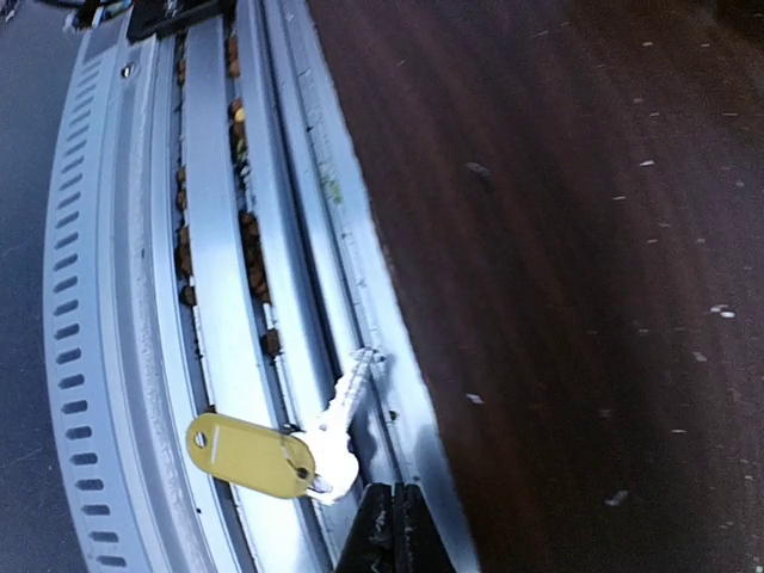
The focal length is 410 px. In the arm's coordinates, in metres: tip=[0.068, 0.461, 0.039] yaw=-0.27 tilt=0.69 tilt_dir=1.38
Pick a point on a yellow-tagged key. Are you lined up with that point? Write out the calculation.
Yellow-tagged key: at (240, 453)
Where the gripper would land if it went straight down: (400, 478)
Error right in the image ≈ -0.053 m
Error up in the image ≈ 0.007 m
Image right, in the arm's axes = (cos(yaw), sin(yaw)) = (cos(-0.27), sin(-0.27)) = (0.964, -0.267)
Image up, in the arm's axes = (-sin(yaw), cos(yaw)) = (0.267, 0.964)
Move = error right × image right + error up × image up = -0.053 × (0.964, -0.267) + 0.007 × (0.267, 0.964) = (-0.049, 0.021) m
Target = tip + move = (0.068, 0.461) + (-0.049, 0.021) = (0.019, 0.482) m
Distance to move = √((-0.049)² + 0.021²) = 0.053 m
Lined up (within 0.02 m)? 0.053 ≥ 0.02, so no
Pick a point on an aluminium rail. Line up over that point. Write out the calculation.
Aluminium rail: at (139, 363)
Where the gripper would land if it went straight down: (400, 478)
Error right in the image ≈ -0.097 m
Error up in the image ≈ 0.036 m
Image right, in the arm's axes = (cos(yaw), sin(yaw)) = (cos(-0.27), sin(-0.27)) = (0.964, -0.267)
Image up, in the arm's axes = (-sin(yaw), cos(yaw)) = (0.267, 0.964)
Move = error right × image right + error up × image up = -0.097 × (0.964, -0.267) + 0.036 × (0.267, 0.964) = (-0.084, 0.061) m
Target = tip + move = (0.068, 0.461) + (-0.084, 0.061) = (-0.016, 0.522) m
Distance to move = √((-0.084)² + 0.061²) = 0.104 m
Lined up before the move (within 0.02 m)? 0.104 ≥ 0.02, so no
